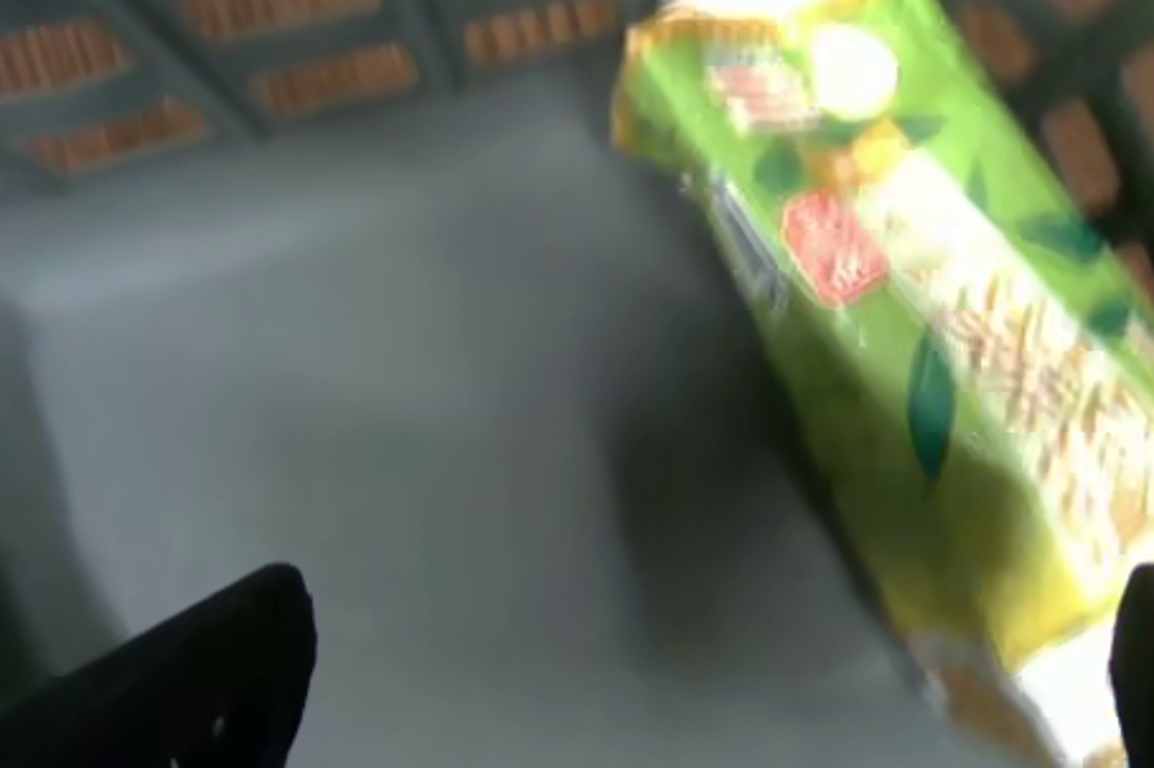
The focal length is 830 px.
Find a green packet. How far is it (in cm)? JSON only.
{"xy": [951, 347], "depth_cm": 12.9}
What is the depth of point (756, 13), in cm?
14.5
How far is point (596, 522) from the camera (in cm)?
16.7
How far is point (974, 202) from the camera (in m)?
0.138
